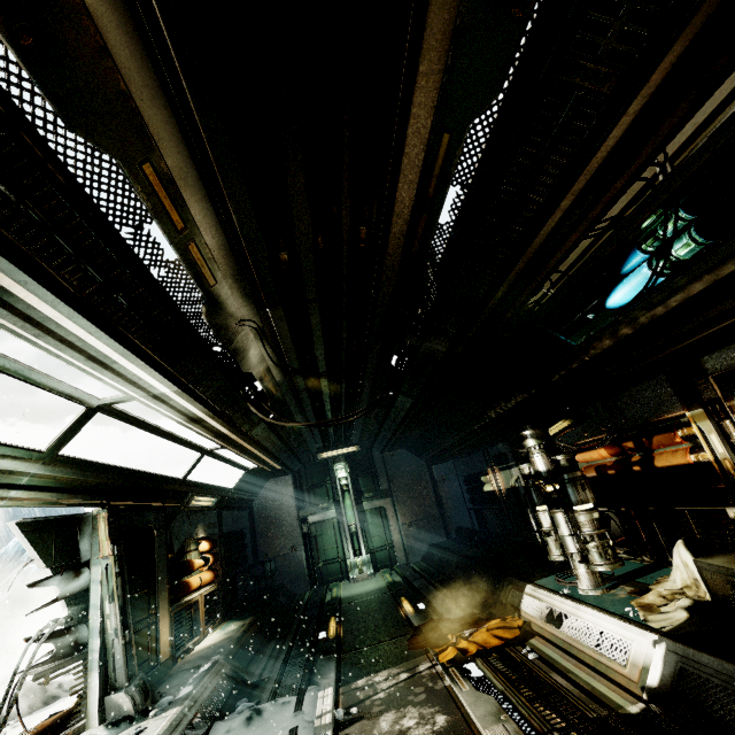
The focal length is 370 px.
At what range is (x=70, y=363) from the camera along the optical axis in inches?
129

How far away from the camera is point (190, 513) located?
838 centimetres

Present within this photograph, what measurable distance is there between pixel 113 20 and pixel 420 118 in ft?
5.86

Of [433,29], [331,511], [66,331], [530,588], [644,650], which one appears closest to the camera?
[433,29]

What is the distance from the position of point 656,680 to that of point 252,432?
6.59 metres

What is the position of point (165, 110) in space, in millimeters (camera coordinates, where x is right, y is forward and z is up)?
(-1188, 2166, 1513)

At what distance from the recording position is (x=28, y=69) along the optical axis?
1669mm

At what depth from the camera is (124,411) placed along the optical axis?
4609 millimetres

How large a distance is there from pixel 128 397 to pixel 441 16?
4.49m

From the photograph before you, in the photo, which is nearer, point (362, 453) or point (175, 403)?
point (175, 403)

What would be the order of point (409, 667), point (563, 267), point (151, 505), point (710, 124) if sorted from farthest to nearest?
point (151, 505) → point (409, 667) → point (563, 267) → point (710, 124)

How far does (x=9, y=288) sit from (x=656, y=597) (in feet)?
22.9

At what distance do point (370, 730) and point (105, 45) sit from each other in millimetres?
6255

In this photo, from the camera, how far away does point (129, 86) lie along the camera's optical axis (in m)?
2.02

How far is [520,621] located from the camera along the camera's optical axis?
5.71 meters

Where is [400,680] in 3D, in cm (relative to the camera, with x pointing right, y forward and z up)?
(45, 507, -432)

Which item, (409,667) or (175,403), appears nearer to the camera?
(175,403)

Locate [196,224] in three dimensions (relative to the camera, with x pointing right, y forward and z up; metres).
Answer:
(-1.38, 2.98, 1.16)

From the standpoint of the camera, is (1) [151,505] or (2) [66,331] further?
(1) [151,505]

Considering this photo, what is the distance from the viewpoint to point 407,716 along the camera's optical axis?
13.8 feet

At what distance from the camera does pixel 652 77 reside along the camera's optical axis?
1.95m

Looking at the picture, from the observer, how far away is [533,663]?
462 cm

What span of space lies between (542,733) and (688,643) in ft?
5.29
